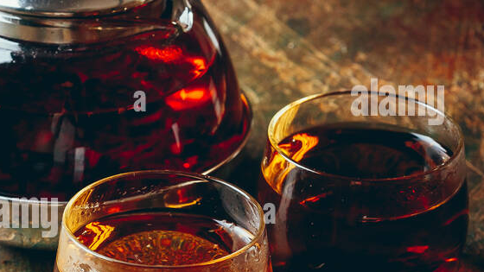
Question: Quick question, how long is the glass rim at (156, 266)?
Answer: ~2.6 inches

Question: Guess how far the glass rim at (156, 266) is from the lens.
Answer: ~20.1 inches

